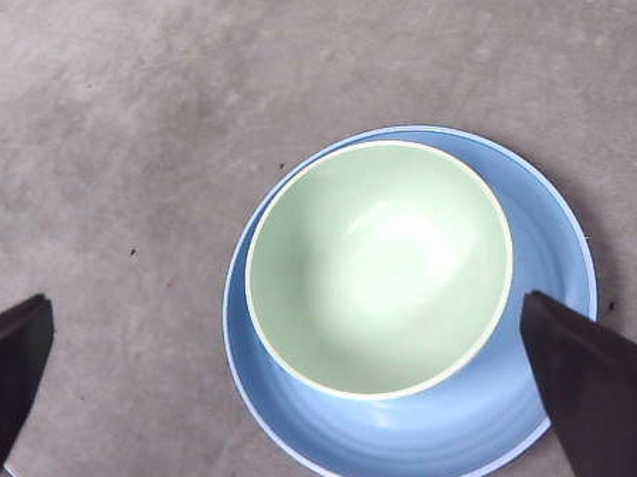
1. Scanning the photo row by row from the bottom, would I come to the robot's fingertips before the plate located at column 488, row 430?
No.
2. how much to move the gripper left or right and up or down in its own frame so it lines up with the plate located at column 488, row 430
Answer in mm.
Right: 97 millimetres, then down: 162 millimetres.
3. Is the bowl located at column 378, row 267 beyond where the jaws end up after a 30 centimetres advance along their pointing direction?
No.
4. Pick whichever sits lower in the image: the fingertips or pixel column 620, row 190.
The fingertips.
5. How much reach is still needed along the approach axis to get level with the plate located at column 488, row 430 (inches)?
5.4 inches.
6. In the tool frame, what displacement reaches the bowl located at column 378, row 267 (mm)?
Right: 53 millimetres, then down: 122 millimetres, then forward: 221 millimetres.
